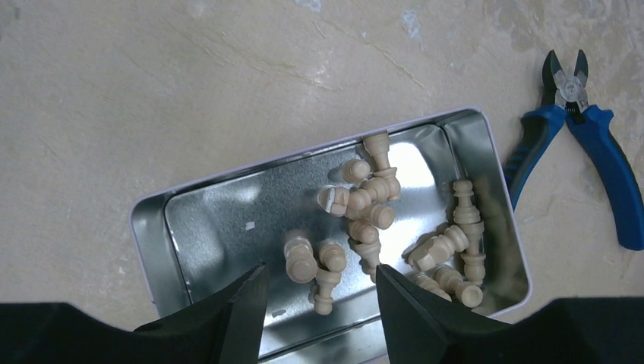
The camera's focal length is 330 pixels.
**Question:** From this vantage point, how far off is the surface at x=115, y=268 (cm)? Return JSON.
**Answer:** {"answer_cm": 19.9}

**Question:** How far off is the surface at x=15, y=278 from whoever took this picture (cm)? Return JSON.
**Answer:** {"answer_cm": 19.2}

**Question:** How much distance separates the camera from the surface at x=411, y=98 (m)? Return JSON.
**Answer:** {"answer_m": 0.225}

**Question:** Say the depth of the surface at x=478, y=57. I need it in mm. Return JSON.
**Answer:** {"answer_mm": 231}

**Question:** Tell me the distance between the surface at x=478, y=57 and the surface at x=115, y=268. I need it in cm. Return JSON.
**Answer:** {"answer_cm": 27.8}

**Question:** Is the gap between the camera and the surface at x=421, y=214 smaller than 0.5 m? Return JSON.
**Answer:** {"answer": true}

